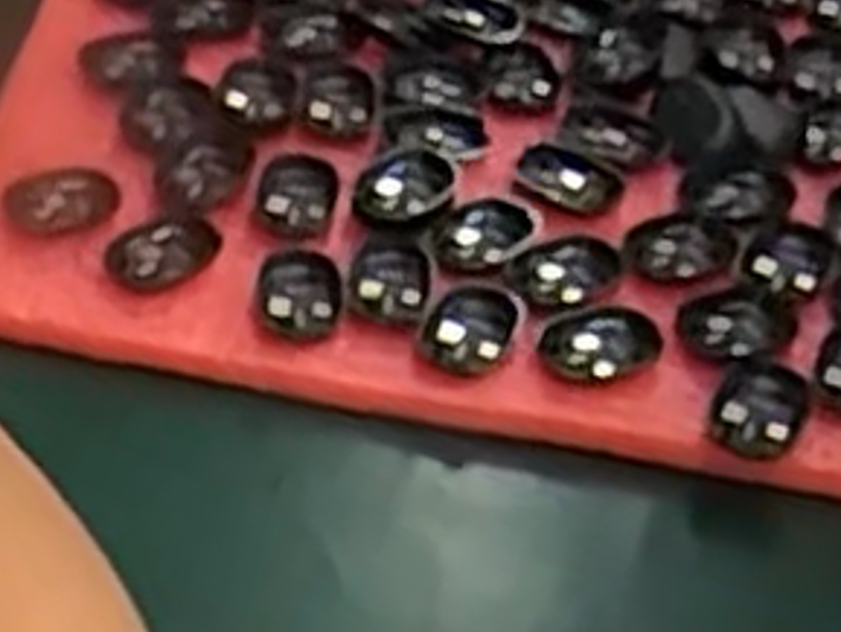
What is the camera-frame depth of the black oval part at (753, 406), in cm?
43.4
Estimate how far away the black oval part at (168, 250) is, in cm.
46.3
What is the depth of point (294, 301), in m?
0.452
